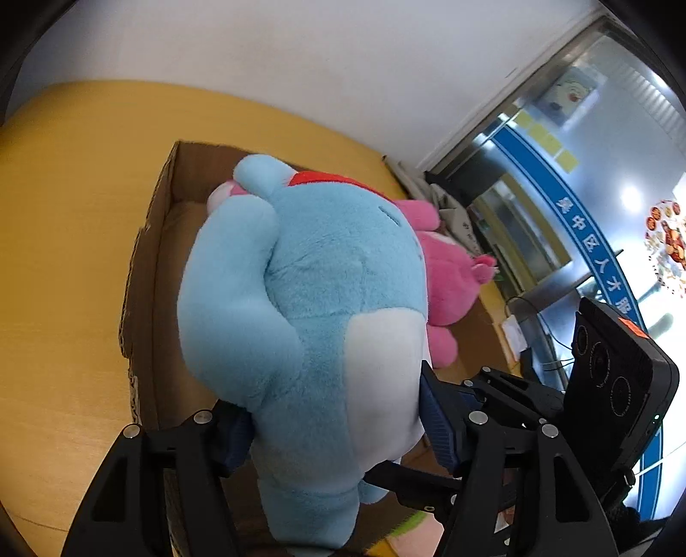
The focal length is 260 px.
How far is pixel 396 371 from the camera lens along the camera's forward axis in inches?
3.04

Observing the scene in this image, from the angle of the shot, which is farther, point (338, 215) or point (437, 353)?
point (437, 353)

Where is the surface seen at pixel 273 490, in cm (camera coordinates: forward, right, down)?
(8.0, -2.6, 7.6)

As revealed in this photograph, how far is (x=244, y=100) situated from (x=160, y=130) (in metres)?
0.314

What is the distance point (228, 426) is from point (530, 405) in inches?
6.73

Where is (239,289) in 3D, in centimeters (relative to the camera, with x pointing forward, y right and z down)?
(6.8, -2.7, -0.2)

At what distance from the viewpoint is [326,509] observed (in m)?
0.077

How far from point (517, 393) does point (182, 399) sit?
0.773 ft

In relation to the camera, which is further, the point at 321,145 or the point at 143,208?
the point at 321,145

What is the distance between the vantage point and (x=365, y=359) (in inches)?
2.93

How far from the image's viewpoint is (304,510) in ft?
0.250

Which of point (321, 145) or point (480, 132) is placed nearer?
point (321, 145)

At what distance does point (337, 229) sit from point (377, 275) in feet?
0.063

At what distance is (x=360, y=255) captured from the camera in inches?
3.15

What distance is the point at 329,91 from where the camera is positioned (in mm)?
565

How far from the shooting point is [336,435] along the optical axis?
0.239ft

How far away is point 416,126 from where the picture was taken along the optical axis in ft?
2.451

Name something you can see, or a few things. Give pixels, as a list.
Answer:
- open cardboard box (150, 274)
